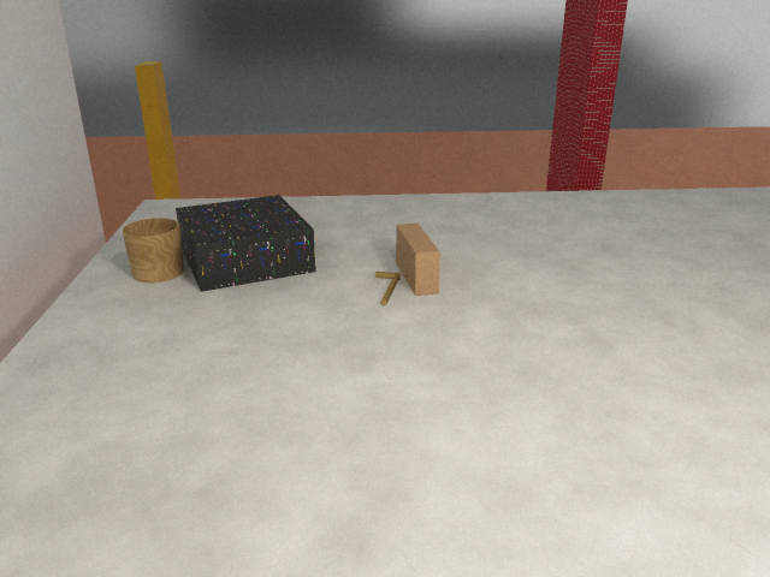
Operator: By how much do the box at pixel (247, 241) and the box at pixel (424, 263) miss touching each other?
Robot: approx. 11.5 centimetres
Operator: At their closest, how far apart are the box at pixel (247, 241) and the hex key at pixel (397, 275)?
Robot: approx. 8.5 centimetres
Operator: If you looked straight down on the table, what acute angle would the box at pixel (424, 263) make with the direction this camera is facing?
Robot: approx. 12 degrees
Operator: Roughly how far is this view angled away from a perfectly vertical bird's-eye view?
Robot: approx. 65 degrees
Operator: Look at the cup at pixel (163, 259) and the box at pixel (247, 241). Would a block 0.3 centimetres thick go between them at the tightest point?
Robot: yep
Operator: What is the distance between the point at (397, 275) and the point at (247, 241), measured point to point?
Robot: approx. 20.2 centimetres
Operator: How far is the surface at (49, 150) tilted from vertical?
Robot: approx. 0 degrees
